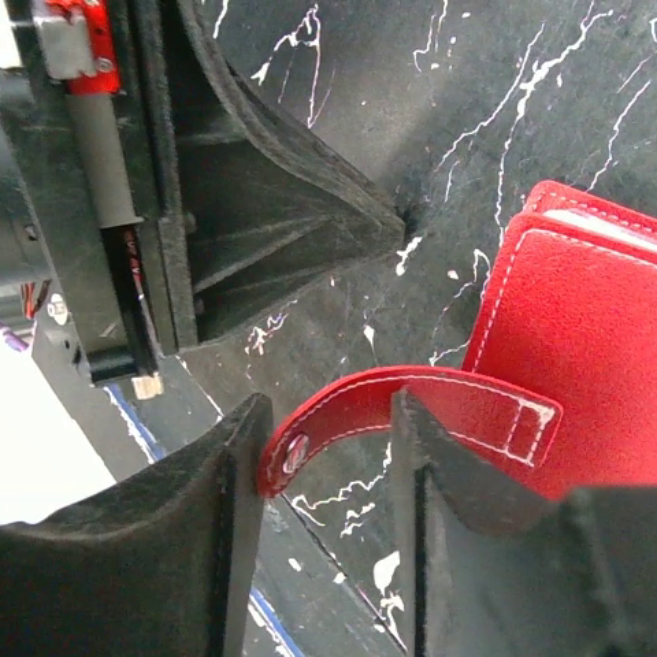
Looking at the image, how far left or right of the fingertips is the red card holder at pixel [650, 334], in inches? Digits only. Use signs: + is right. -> +2.8
